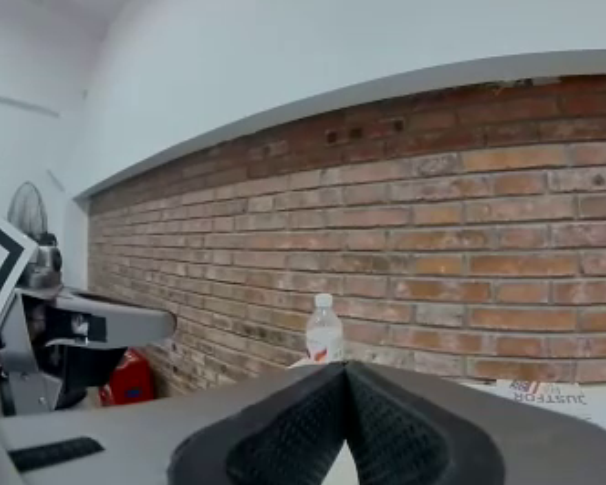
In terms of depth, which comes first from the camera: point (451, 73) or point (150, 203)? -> point (451, 73)
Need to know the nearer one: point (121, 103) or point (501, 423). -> point (501, 423)
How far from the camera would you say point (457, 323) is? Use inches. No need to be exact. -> 22
